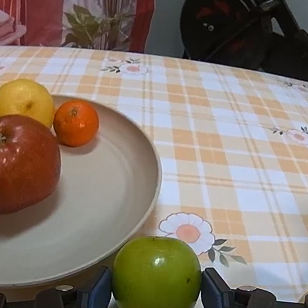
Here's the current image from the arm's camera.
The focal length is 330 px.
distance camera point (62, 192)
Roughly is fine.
0.23 m, roughly.
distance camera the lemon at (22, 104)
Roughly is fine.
0.23 m, roughly.
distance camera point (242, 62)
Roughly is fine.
1.38 m, roughly.
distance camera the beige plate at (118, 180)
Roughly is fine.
0.25 m, roughly.
